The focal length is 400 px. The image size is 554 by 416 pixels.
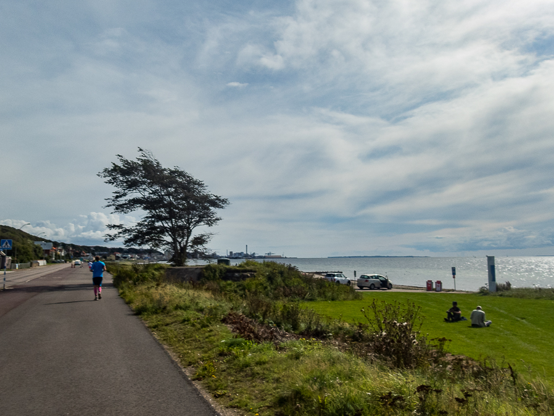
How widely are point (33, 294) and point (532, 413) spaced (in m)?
22.9

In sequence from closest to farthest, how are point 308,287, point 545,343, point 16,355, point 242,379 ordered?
point 242,379 → point 16,355 → point 545,343 → point 308,287

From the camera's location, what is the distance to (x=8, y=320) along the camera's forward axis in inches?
475

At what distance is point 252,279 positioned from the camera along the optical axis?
27.1 metres

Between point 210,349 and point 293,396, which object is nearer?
point 293,396

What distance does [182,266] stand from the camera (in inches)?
1277

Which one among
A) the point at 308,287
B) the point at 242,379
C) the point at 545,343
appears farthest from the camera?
the point at 308,287

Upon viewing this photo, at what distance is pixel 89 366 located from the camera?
23.1ft

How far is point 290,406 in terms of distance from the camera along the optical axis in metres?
4.85

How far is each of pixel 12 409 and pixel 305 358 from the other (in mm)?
4230

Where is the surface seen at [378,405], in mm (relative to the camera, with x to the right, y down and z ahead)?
(1138, 2218, 4460)

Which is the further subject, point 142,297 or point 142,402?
point 142,297

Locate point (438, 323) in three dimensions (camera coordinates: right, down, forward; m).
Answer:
(7.51, 5.41, 18.60)

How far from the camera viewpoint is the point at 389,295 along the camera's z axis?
102 ft

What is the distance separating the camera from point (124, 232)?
3340cm

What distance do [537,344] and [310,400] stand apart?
12.9 metres

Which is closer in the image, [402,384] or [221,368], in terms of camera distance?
[402,384]

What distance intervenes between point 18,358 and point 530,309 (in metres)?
24.1

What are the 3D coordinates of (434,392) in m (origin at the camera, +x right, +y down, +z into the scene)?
(1.95, 2.29, 4.94)

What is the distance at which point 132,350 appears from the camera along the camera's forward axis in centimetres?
821

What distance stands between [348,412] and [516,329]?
15726mm

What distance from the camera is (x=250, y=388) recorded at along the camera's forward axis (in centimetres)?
577

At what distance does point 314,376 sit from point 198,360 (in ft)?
8.84
